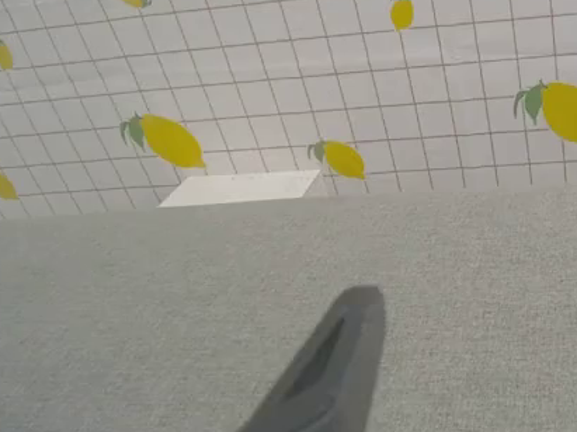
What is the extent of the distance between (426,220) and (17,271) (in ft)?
0.863

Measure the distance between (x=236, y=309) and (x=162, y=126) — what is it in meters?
0.774

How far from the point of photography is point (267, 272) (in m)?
0.409

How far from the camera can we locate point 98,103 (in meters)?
1.139

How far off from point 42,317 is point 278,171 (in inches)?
26.65

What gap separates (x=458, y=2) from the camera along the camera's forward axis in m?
0.854

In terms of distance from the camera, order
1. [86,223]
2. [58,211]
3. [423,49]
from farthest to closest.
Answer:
[58,211], [423,49], [86,223]

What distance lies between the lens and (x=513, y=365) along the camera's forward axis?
0.281 metres

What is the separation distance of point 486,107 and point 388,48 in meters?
0.150

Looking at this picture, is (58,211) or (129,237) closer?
(129,237)

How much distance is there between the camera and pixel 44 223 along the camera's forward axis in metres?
0.578

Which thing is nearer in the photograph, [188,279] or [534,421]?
[534,421]

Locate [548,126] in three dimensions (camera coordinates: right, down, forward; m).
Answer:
(0.343, -0.123, 0.888)

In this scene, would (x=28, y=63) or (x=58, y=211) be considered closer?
(x=28, y=63)

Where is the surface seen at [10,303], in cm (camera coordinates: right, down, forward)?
(-15.3, 5.1, 45.8)

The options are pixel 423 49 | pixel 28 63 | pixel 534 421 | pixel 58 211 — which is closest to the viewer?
pixel 534 421

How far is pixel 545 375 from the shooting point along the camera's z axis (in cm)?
26.9

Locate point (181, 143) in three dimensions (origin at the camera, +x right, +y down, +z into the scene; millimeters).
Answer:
(-148, -106, 1126)

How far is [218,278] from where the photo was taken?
418mm

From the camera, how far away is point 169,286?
424 mm

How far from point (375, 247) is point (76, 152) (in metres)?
0.889

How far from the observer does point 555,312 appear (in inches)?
11.91

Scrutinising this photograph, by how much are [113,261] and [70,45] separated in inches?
27.64
